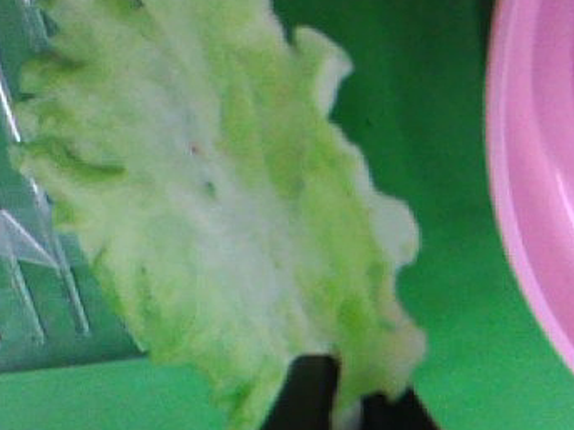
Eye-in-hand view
- Straight-line distance, the surface at (396, 145) to the surface at (382, 4)? [cm] Digits only.
= 3.1
- Straight-line distance, the surface at (549, 32) to the surface at (22, 400)? [cm] Digits only.
= 15.3
- Straight-line distance, the surface at (451, 127) to the surface at (286, 15)? [cm] Digits only.
= 4.2
